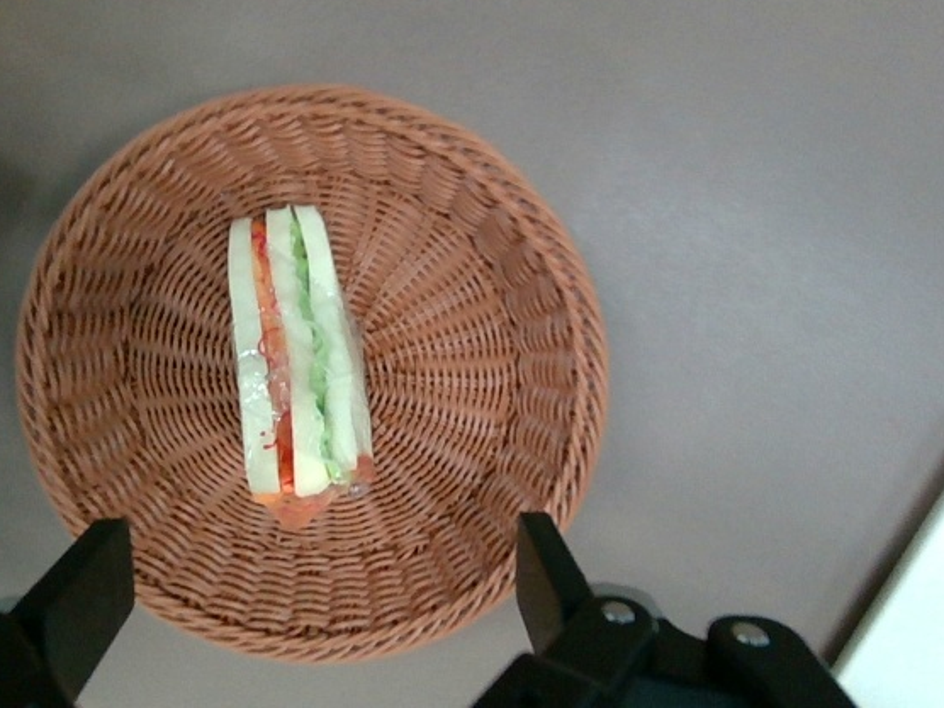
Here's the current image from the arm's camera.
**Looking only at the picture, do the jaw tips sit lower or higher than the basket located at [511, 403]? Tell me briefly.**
The jaw tips are lower in the picture.

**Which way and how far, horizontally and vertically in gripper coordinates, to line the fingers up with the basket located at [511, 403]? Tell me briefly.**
Shift 67 millimeters right and 35 millimeters down.

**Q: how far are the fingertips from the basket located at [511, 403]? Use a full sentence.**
The distance separating the basket located at [511, 403] from the fingertips is 218 millimeters.

